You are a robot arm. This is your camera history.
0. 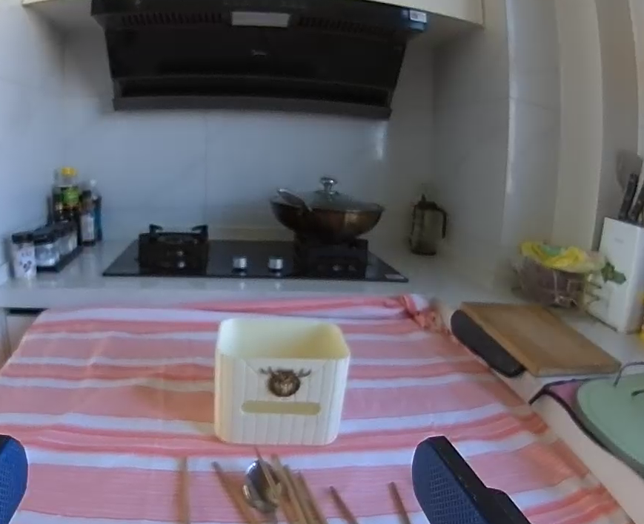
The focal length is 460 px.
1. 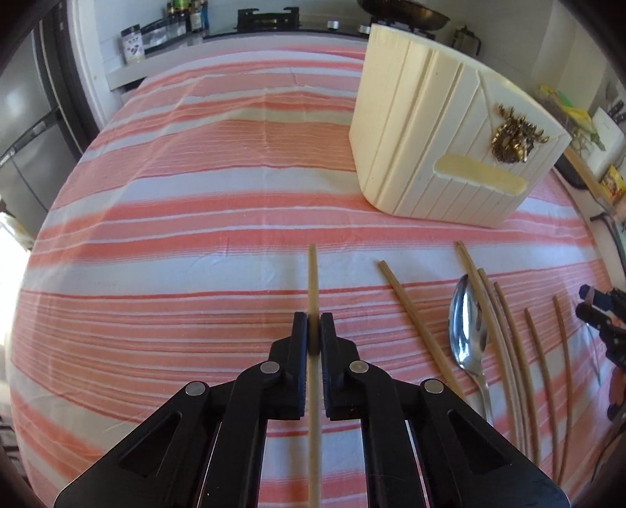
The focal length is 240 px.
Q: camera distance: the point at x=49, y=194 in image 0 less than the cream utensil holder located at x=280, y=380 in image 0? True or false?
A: false
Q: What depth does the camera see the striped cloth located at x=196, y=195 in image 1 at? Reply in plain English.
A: About 16.5 centimetres.
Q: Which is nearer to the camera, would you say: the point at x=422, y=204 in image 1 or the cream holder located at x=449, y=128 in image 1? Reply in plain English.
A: The cream holder located at x=449, y=128 in image 1 is closer to the camera.
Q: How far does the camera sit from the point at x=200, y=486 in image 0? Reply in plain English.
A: Roughly 44.2 centimetres from the viewpoint.
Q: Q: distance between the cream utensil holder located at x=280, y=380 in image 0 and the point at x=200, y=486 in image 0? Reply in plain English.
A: approx 15.1 centimetres
